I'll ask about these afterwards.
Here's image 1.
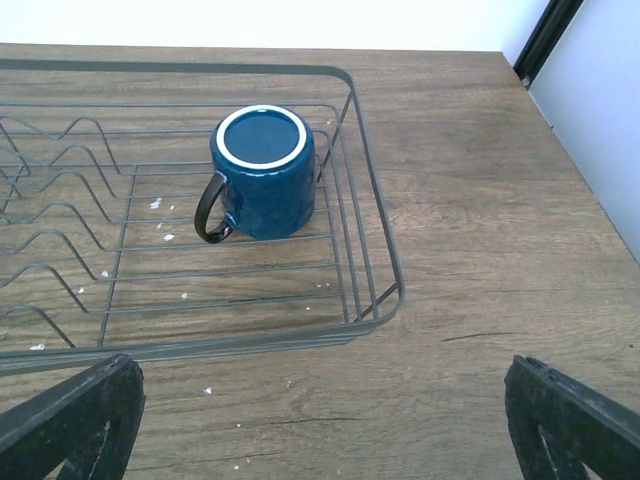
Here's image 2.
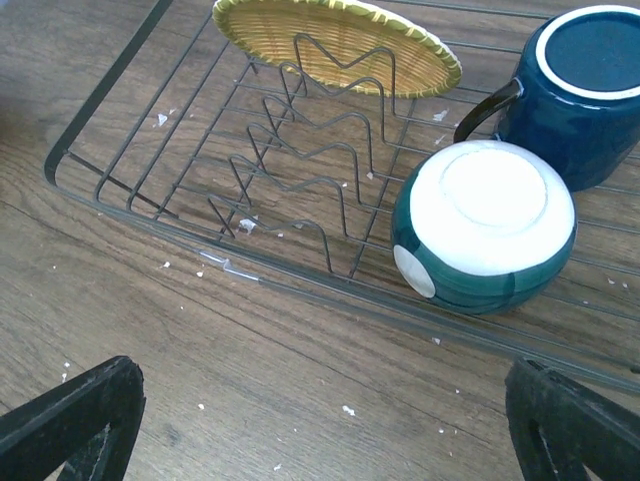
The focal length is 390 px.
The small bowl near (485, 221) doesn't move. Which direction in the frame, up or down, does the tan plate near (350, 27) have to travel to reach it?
Down
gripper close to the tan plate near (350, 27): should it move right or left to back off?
Left
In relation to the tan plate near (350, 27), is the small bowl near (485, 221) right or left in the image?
Right
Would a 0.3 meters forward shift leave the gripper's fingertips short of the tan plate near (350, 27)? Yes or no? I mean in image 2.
No
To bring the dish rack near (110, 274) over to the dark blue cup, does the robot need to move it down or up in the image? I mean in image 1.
Up
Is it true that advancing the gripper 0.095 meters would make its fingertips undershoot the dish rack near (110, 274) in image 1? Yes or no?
Yes
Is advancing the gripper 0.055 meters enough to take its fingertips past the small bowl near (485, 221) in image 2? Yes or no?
No
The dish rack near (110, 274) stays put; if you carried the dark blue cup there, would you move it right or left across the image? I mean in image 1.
Left
